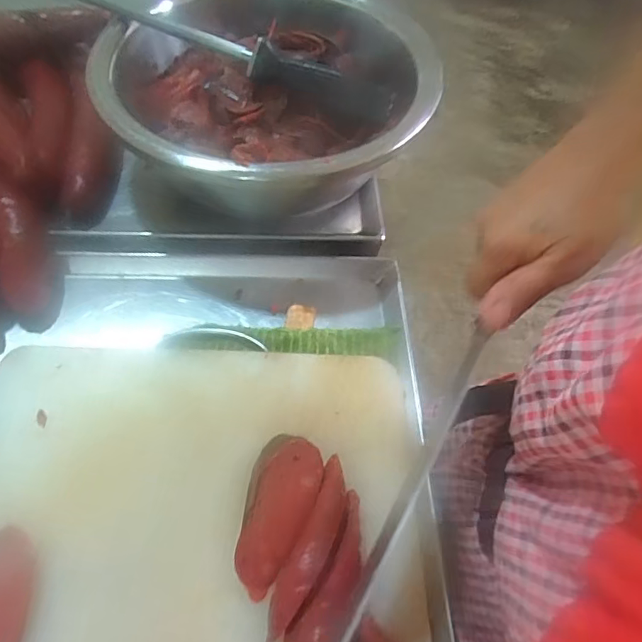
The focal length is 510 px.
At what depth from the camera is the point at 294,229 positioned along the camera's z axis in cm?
47.2

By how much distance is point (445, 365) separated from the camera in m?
1.435

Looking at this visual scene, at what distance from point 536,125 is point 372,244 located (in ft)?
6.929

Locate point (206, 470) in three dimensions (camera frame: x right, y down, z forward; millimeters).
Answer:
(-75, 97, 330)

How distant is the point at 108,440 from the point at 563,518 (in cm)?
26.4

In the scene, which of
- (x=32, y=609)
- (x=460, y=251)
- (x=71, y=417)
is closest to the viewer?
(x=32, y=609)

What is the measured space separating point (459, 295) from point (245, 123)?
4.137ft

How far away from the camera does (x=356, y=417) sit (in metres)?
0.364

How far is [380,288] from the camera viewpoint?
0.447 m

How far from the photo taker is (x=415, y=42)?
44.9 cm

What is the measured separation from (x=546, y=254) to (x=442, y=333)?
1.160m

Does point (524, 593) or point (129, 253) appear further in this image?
point (129, 253)

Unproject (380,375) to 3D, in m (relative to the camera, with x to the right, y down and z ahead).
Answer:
(0.044, 0.040, 0.380)

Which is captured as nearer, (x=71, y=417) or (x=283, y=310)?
(x=71, y=417)

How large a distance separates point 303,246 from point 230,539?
9.50 inches

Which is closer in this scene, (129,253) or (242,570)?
(242,570)

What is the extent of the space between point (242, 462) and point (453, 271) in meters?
1.370

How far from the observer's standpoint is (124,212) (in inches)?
17.83

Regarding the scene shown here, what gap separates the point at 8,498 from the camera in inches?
12.02

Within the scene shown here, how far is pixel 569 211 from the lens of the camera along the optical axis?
0.949 feet

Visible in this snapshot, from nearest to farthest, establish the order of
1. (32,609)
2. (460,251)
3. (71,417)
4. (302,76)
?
(32,609), (71,417), (302,76), (460,251)

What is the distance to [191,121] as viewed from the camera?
416 millimetres

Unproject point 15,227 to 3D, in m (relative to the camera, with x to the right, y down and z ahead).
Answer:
(-0.240, -0.074, 0.379)
